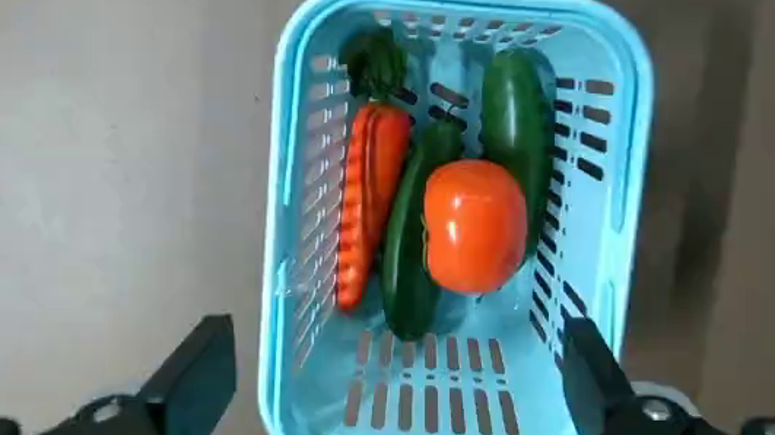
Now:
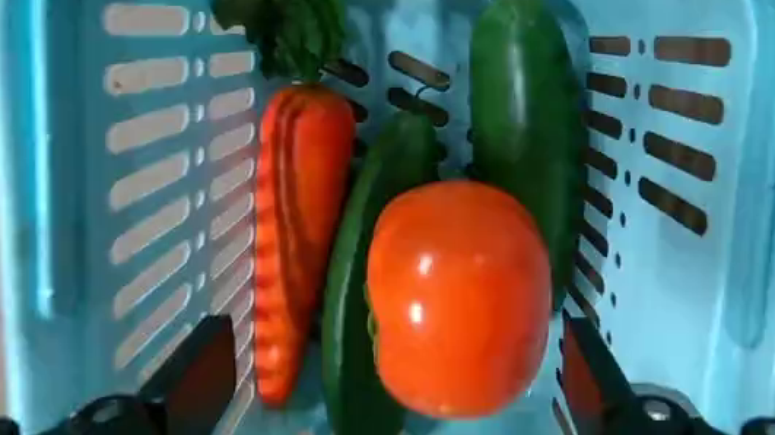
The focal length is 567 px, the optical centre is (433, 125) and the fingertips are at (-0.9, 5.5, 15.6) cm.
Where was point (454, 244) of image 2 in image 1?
[473, 191]
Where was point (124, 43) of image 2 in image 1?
[314, 75]
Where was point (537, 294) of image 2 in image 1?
[519, 219]
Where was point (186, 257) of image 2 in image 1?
[319, 196]
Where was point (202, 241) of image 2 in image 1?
[325, 189]
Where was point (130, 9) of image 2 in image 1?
[318, 58]
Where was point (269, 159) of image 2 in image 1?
[358, 146]
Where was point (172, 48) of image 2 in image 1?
[325, 78]
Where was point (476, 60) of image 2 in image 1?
[486, 91]
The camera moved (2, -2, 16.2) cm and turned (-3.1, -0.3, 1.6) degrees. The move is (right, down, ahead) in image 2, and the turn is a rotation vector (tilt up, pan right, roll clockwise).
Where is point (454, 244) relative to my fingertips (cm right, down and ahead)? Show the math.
Same point in image 1: (473, 191)
Lens distortion: small
Without the rotation = (473, 191) rotated by (3.1, 0.3, -1.6) degrees = (477, 159)
Shift in y = 159 - 244 = -85 px
Pixels from centre = 159 - 125 = 34 px
Depth = (focal length × move down - pixels from centre × move ahead) / shift = (567 × (-2) - 34 × 16.2) / (-85) = (-1134 - 550.8) / (-85) = -1684.8 / (-85) = 19.8 cm
Right of the camera = (x - centre x) × depth / focal length = (454 - 433) × 19.8 / 567 = 0.7 cm
Down from the camera = (y - centre y) × depth / focal length = (244 - 125) × 19.8 / 567 = 4.2 cm
Offset = (right, down, depth) - fingertips = (0.7, 4.2, 19.8) - (-0.9, 5.5, 15.6) = (1.6, -1.3, 4.2) cm
Between the fingers? no
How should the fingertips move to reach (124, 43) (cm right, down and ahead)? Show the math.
Same point in image 1: (314, 75)
Lens distortion: small
Without the rotation = (314, 75) rotated by (3.1, 0.3, -1.6) degrees = (315, 47)
Shift in x = 315 - 124 = 191 px
Pixels from centre = 315 - 433 = -118 px
Depth = (focal length × move right - pixels from centre × move ahead) / shift = (567 × 2 - (-118) × 16.2) / 191 = (1134 - (-1911.6)) / 191 = 3045.6 / 191 = 15.9 cm
Right of the camera = (x - centre x) × depth / focal length = (124 - 433) × 15.9 / 567 = -8.7 cm
Down from the camera = (y - centre y) × depth / focal length = (43 - 125) × 15.9 / 567 = -2.3 cm
Offset = (right, down, depth) - fingertips = (-8.7, -2.3, 15.9) - (-0.9, 5.5, 15.6) = (-7.8, -7.8, 0.3) cm
Between the fingers? no
